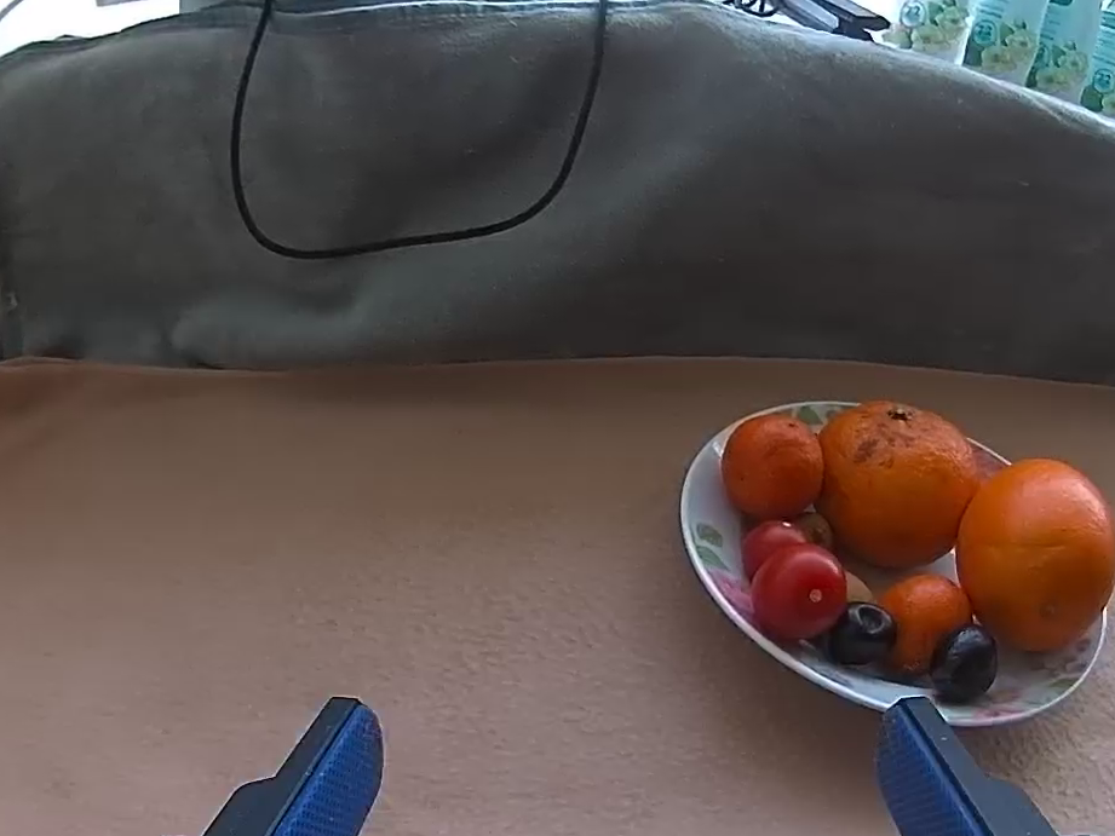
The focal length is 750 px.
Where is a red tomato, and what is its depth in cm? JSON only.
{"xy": [802, 583], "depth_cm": 22.5}
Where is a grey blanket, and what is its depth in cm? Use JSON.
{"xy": [775, 190], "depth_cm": 32.0}
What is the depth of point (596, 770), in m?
0.221
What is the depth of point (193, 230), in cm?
30.4
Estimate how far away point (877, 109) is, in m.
0.302
